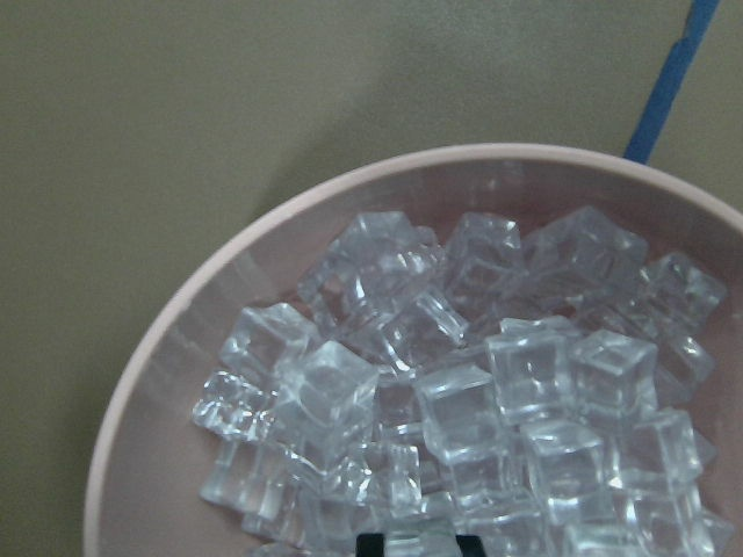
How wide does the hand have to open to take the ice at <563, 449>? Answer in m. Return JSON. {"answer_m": 0.022}
